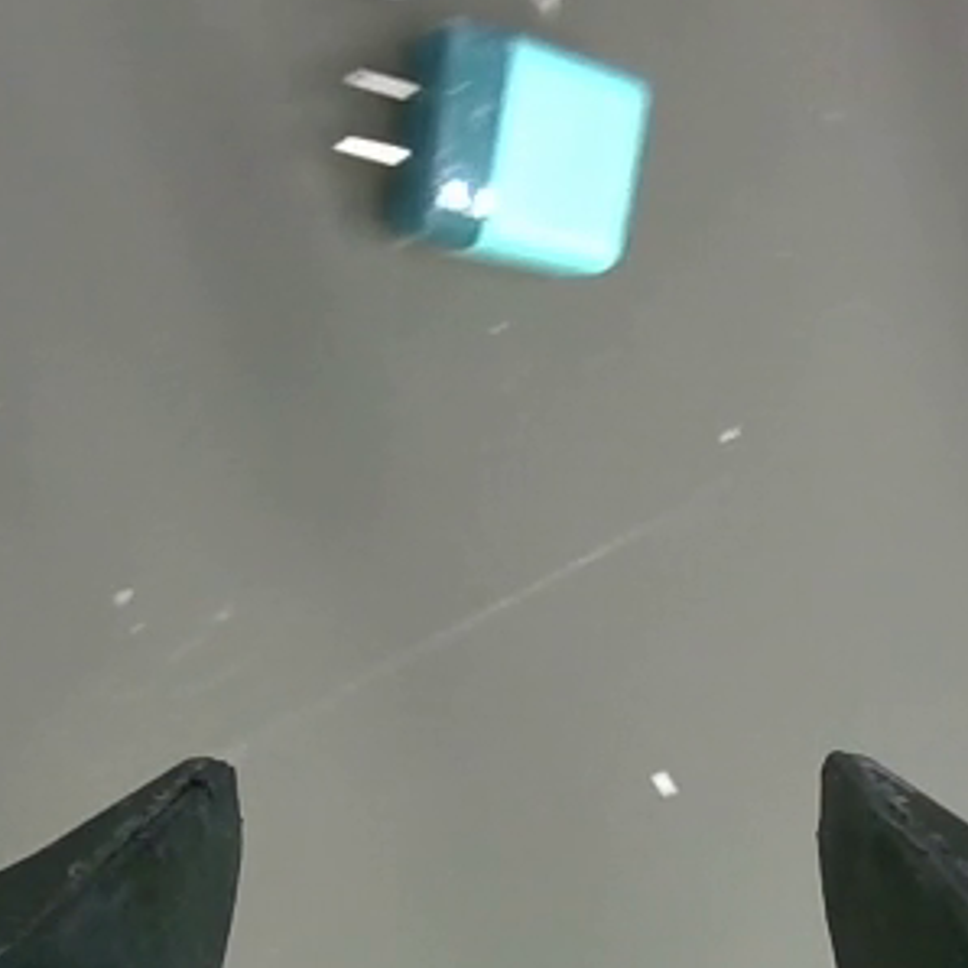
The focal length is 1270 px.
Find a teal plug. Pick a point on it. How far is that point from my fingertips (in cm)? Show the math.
Where the fingertips would meet: at (525, 789), depth ≈ 14.9 cm
Teal plug: at (518, 167), depth ≈ 25.0 cm
Forward = object depth - fingertip depth = 25.0 - 14.9 = 10.1 cm
Right of the fingertips ≈ -0.1 cm
Down from the fingertips ≈ -11.0 cm
Straight-line distance = √(forward² + right² + down²) = √(10.1² + (-0.1)² + (-11.0)²) = 14.9 cm
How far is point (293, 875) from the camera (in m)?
0.291
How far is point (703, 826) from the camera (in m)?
0.336
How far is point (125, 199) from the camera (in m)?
0.247
